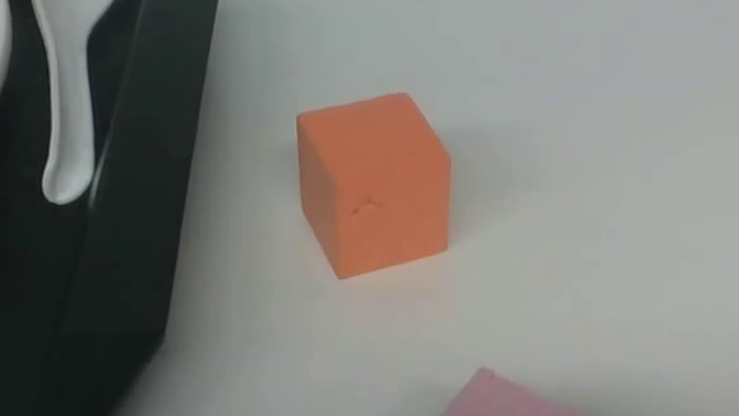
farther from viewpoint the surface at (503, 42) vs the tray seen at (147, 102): the surface at (503, 42)
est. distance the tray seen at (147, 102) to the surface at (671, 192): 16.2 centimeters
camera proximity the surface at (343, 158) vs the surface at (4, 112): the surface at (343, 158)
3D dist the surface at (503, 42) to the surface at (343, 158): 13.0 centimeters
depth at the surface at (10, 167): 37.2 centimeters
